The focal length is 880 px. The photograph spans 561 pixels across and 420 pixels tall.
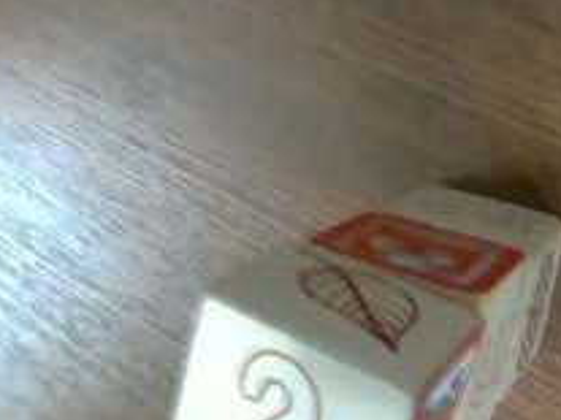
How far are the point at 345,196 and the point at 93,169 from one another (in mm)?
75

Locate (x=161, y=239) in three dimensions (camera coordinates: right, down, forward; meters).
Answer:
(-0.032, 0.008, 0.234)

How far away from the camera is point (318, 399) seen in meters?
0.111

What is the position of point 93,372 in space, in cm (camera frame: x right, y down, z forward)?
(-5.5, 4.7, 25.4)

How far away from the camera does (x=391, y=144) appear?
0.652 feet

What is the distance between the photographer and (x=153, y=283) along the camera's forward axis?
0.238 meters

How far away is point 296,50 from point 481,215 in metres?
0.060

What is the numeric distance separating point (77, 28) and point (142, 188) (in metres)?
0.048

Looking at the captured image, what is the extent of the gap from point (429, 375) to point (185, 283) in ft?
0.425

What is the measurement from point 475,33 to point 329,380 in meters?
0.101

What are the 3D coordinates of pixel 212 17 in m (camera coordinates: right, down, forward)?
(-0.017, -0.047, 0.214)

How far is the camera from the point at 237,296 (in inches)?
4.63

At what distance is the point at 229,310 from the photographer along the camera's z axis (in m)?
0.116

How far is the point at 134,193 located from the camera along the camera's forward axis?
23.5 centimetres

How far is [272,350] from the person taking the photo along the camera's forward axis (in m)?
0.112

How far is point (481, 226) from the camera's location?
0.167 metres

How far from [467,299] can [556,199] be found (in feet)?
0.209

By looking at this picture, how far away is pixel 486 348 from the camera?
13.6 centimetres
